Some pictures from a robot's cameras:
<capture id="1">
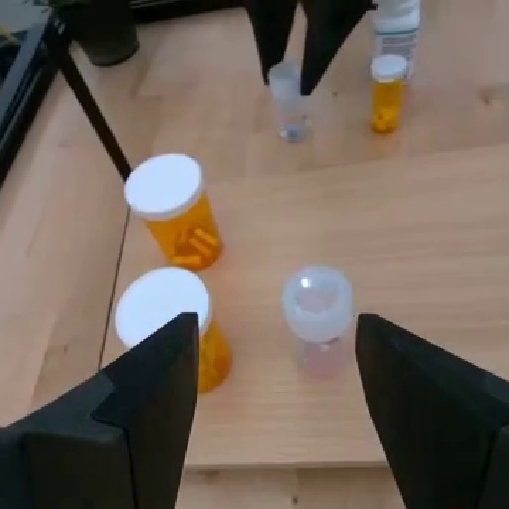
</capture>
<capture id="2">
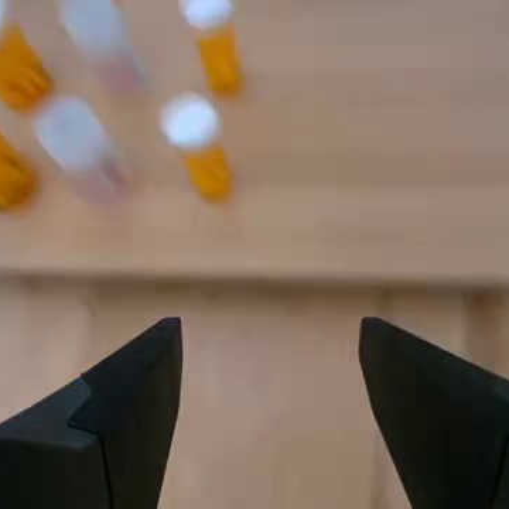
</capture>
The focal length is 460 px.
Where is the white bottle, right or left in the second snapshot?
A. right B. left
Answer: B
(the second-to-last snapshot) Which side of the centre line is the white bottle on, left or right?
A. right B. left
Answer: A
